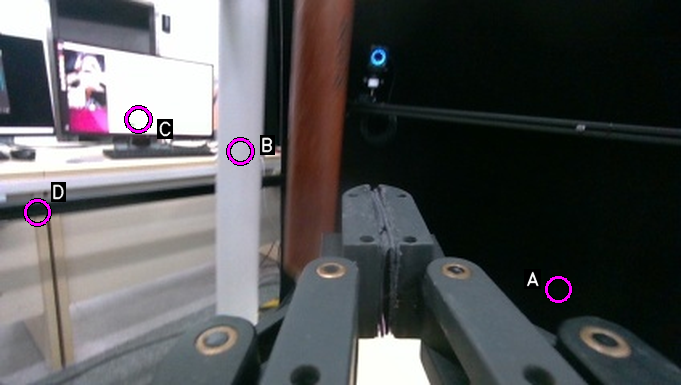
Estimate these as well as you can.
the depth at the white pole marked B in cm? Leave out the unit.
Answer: 15.0
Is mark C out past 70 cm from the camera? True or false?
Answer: True
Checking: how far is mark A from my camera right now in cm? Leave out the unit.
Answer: 105.8
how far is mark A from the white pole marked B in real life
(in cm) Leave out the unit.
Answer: 119.2
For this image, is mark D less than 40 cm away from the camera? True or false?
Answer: False
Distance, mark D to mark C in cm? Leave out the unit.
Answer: 82.5
